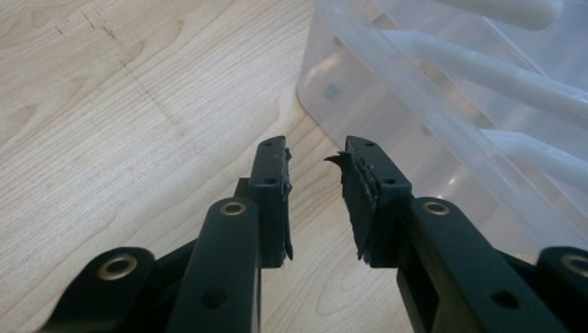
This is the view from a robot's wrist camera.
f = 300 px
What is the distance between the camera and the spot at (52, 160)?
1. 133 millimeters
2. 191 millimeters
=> 2.
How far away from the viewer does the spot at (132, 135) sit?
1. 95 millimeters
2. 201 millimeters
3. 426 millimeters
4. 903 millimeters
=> 2.
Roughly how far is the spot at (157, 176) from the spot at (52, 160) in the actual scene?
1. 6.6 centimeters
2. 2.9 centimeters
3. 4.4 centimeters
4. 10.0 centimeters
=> 1.
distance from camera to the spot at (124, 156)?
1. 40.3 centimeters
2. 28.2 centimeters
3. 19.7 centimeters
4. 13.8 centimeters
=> 3.
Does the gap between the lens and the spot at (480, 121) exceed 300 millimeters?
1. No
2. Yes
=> 1.
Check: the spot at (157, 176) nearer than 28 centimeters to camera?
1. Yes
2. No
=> 1.
